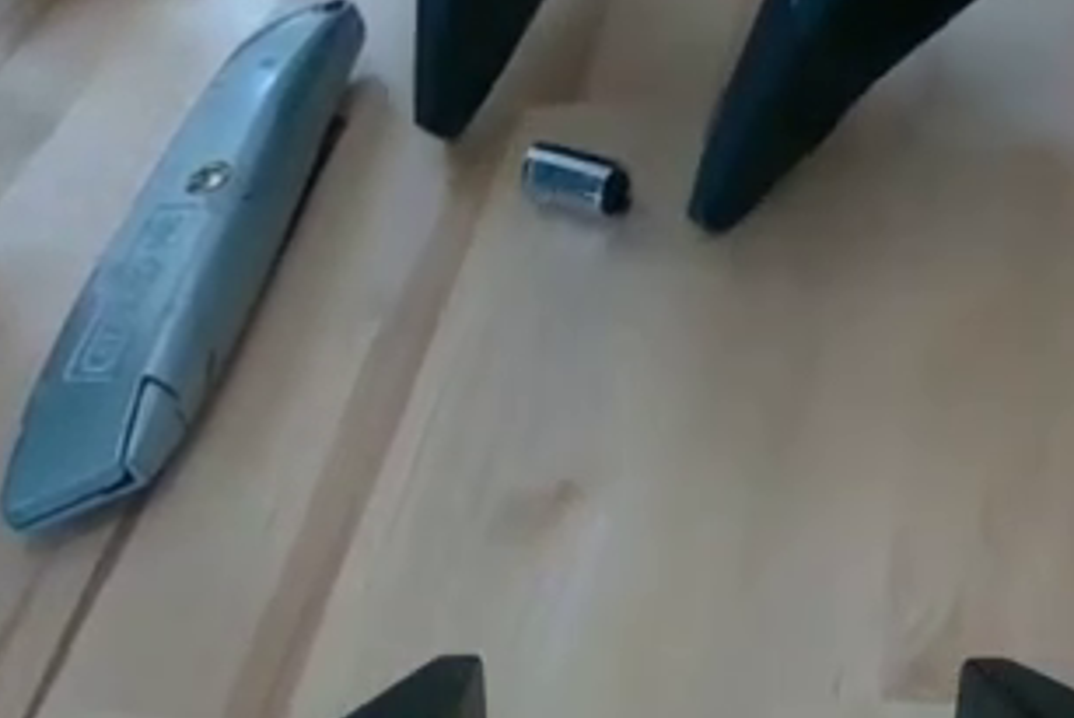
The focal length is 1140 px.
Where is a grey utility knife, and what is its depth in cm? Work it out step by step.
Position in the image: (159, 320)
Endpoints: (120, 230), (254, 306)
Apparent size = √((254 − 120)² + (306 − 230)²) = 154 px
Actual size ≈ 3.1 cm
Depth = focal length × actual size ÷ apparent size = 1140 × 3.1 ÷ 154 = 22.9 cm
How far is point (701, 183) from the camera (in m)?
0.21
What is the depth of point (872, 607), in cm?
16.3
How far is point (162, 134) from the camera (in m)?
0.28
